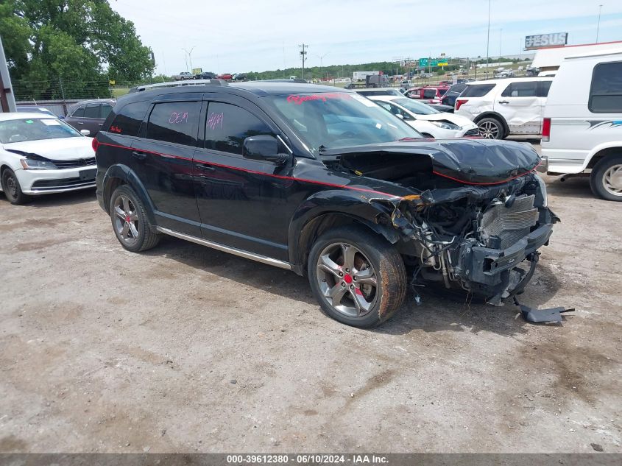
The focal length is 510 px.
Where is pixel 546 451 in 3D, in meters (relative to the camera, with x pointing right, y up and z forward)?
(1.27, -1.18, 2.73)

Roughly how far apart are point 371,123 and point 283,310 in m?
2.06

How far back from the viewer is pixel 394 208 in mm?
3674

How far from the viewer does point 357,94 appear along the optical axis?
560 cm

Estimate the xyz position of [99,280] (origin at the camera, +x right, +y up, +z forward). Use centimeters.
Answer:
(-228, -51, 544)

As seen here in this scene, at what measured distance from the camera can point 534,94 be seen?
1469 centimetres

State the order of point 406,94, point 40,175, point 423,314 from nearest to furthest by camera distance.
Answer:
point 423,314 < point 40,175 < point 406,94

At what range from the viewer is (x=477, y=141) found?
4328 mm

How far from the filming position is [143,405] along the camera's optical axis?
325 centimetres

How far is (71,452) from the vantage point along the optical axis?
2.86 m

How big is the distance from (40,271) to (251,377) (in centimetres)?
354

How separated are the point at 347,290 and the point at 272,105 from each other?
1.82 m

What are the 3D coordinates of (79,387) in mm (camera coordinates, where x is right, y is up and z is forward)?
(-1593, -1062, 3471)

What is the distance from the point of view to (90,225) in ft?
25.4

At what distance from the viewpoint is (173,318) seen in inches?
177

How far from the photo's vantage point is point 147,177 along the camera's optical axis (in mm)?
5699

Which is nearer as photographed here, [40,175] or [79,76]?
[40,175]

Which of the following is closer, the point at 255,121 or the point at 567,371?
the point at 567,371

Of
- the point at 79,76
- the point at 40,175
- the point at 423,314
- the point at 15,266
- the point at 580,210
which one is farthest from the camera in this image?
the point at 79,76

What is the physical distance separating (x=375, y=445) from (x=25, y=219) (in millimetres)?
7600

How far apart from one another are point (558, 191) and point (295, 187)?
6.64 meters

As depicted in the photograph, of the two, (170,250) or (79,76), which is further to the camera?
(79,76)

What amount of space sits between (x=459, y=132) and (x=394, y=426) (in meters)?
10.4
